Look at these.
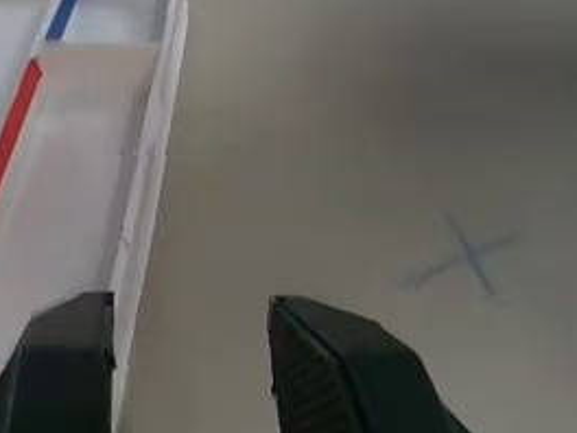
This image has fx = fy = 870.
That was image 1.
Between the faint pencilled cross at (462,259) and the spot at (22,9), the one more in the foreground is the faint pencilled cross at (462,259).
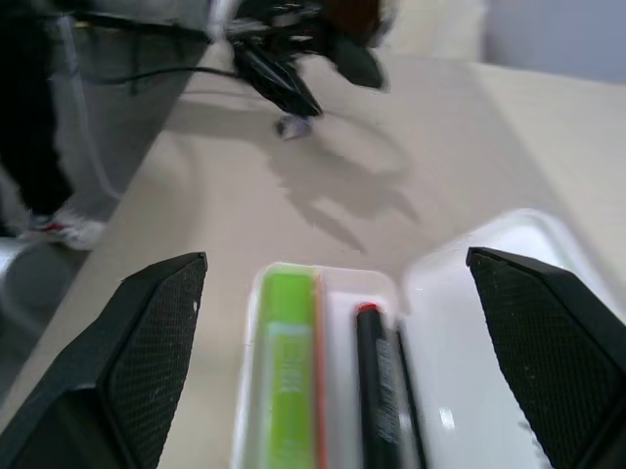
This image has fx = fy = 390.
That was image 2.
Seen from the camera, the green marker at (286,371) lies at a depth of 19 cm.
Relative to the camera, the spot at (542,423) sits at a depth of 7 cm.
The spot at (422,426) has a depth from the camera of 19 cm.
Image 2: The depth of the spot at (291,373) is 19 cm.
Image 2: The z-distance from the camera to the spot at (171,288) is 8 cm.
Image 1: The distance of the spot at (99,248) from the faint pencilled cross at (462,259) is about 8 cm.
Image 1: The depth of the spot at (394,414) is 7 cm.
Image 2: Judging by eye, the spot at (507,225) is 20 cm from the camera.
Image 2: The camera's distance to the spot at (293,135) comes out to 36 cm.
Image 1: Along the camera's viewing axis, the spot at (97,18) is 26 cm out.
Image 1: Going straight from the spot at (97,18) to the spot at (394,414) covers 22 cm.
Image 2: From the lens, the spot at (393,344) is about 22 cm away.
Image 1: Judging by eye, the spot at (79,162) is 21 cm from the camera.
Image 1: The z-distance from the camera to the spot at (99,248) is 19 cm.
